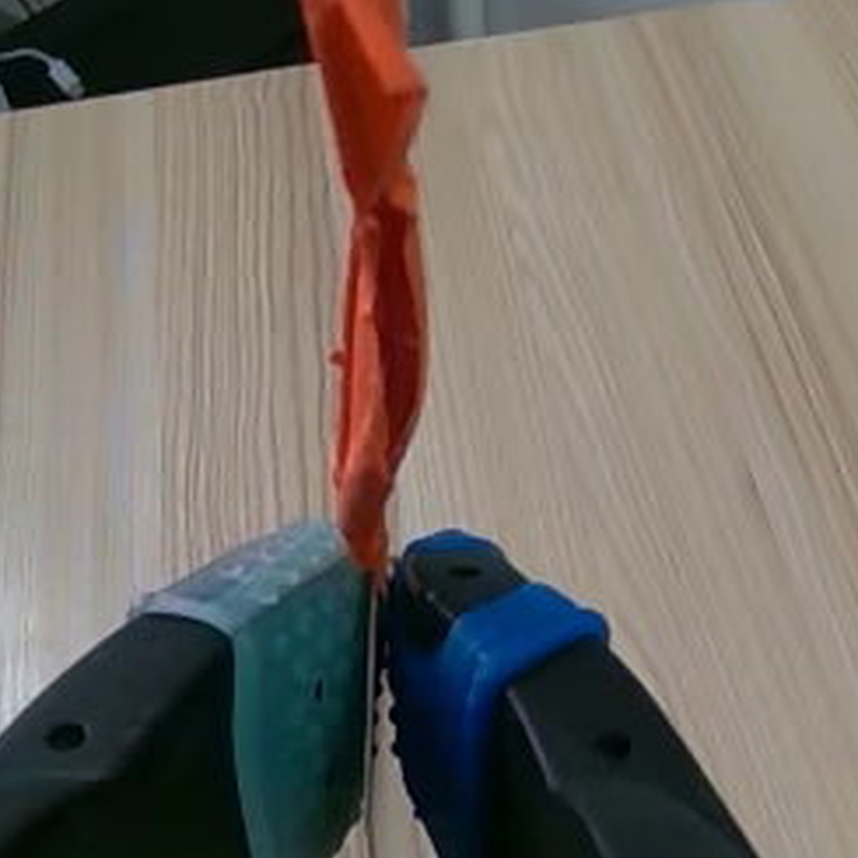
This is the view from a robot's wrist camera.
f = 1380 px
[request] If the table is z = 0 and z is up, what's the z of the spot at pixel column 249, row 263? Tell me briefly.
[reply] It's 0.0 centimeters up.
